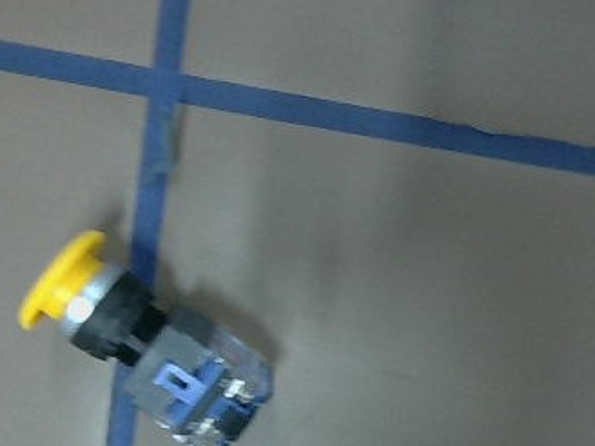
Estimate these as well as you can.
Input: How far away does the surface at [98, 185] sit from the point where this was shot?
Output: 311 mm
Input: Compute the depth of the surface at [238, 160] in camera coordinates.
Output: 307 mm
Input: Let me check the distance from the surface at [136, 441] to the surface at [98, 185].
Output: 95 mm
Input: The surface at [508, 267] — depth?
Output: 301 mm
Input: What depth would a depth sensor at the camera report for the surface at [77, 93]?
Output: 311 mm
